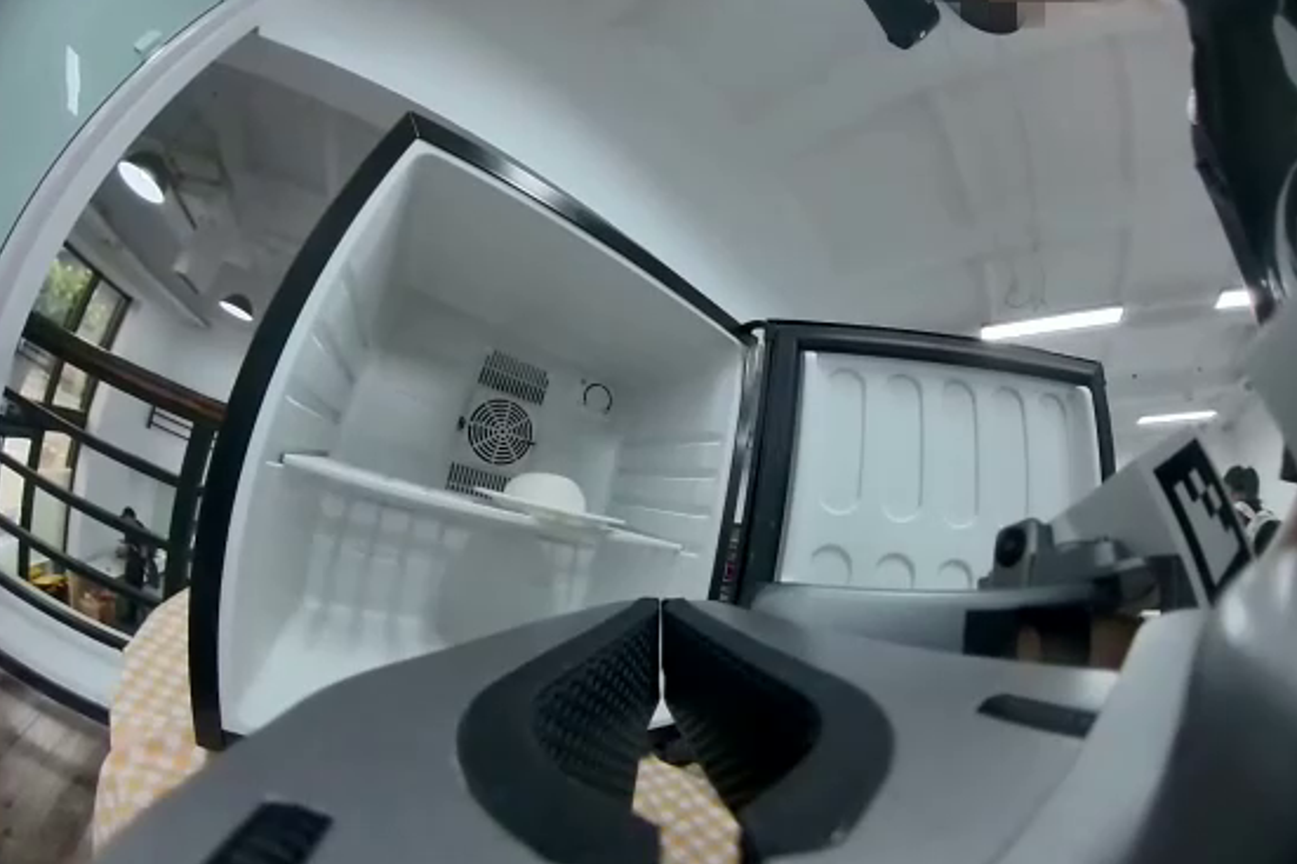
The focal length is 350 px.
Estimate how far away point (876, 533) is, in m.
0.287
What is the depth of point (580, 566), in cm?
47.0
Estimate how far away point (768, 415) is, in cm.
34.2
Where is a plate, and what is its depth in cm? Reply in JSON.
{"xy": [544, 512], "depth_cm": 29.2}
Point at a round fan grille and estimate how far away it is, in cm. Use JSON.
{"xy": [497, 429], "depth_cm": 41.4}
